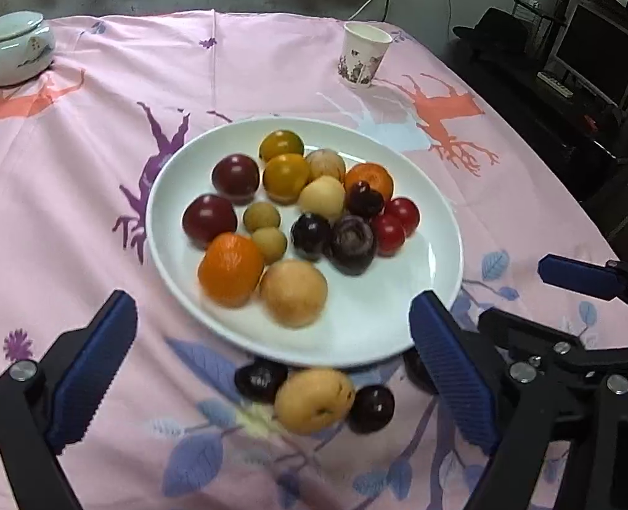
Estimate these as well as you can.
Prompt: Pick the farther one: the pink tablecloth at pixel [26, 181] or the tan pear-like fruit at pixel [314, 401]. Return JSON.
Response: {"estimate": "pink tablecloth"}

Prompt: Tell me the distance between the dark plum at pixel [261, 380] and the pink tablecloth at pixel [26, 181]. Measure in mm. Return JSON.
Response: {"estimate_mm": 286}

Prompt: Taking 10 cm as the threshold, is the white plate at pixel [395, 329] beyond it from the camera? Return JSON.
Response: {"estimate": true}

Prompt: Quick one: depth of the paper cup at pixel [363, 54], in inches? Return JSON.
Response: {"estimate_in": 18.1}

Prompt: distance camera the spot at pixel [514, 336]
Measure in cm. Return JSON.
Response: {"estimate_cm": 15.0}

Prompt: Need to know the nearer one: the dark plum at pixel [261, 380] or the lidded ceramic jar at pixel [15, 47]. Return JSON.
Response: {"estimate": "dark plum"}

